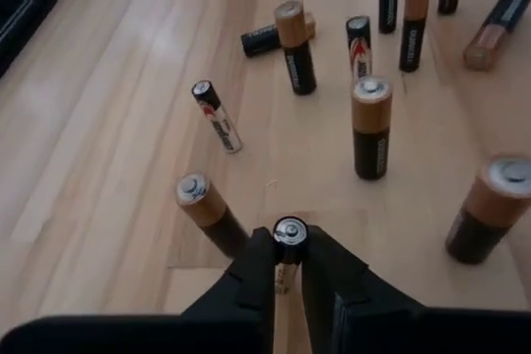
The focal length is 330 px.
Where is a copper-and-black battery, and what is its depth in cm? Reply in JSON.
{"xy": [507, 189], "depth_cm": 8.0}
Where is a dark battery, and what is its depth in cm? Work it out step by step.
Position in the image: (373, 87)
Endpoints: (352, 128), (389, 128)
Size in the image = 389 - 352 = 37 px
Physical size ≈ 1.3 cm
Depth = focal length · physical size / size in the image = 330 · 1.3 / 37 = 11.6 cm
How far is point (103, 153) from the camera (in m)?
0.216
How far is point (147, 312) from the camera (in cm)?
14.5
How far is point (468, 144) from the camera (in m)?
0.142
